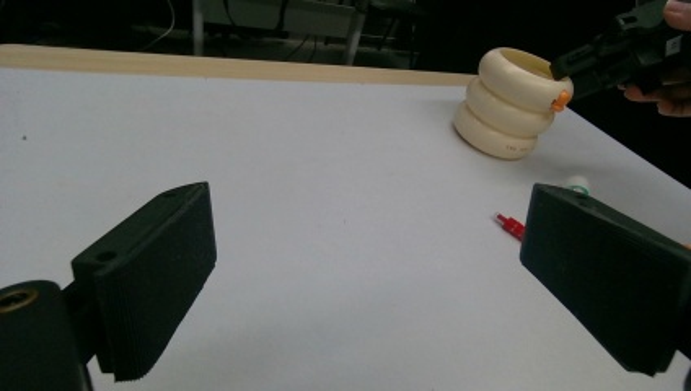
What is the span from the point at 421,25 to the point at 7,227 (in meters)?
2.079

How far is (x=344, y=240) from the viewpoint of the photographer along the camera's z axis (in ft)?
0.861

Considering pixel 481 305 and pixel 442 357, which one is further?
pixel 481 305

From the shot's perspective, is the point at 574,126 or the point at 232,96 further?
the point at 574,126

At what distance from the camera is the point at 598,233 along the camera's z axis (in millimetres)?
80

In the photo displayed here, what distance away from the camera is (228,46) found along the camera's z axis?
6.355 ft

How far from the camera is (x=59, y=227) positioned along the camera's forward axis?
0.696 feet

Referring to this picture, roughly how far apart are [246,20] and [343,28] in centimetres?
49.6

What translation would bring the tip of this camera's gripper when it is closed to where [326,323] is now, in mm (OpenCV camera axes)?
(-21, 69, 97)

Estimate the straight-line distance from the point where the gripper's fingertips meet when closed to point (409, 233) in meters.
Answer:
0.178

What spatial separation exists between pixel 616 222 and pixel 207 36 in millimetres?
2186

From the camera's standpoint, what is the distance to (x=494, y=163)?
405 mm

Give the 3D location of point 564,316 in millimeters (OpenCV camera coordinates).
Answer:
(162, 90, 260)

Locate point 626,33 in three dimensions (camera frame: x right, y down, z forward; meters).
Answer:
(0.266, -0.155, 0.333)

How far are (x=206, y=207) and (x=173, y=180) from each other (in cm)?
20.2

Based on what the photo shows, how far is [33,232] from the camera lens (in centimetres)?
20.6

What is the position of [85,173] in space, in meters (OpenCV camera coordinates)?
(-0.184, -0.016, 0.247)

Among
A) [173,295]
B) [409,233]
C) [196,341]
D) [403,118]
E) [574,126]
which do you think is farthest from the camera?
[574,126]

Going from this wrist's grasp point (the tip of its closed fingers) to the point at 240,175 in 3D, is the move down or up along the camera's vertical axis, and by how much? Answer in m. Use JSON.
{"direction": "up", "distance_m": 0.024}

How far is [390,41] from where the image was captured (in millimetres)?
2531

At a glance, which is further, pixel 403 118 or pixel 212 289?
pixel 403 118

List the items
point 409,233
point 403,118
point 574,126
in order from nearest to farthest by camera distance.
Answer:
point 409,233
point 403,118
point 574,126

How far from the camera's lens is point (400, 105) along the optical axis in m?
0.455

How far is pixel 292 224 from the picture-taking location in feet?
0.858

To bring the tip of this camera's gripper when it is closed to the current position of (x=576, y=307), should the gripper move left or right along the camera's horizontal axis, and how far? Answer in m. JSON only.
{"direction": "right", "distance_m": 0.047}

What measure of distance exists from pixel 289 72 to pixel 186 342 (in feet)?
1.291

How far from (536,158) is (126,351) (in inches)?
18.80
